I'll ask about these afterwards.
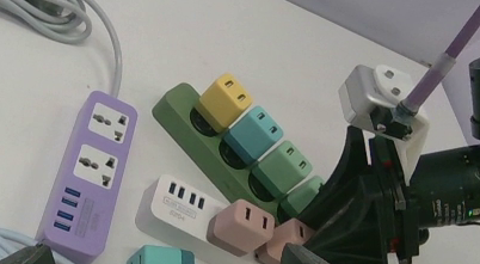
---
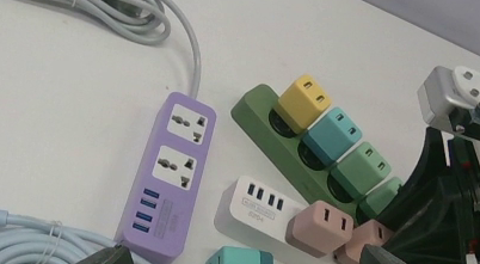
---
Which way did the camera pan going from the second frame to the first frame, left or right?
right
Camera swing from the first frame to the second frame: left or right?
left
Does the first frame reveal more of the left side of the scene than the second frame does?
no
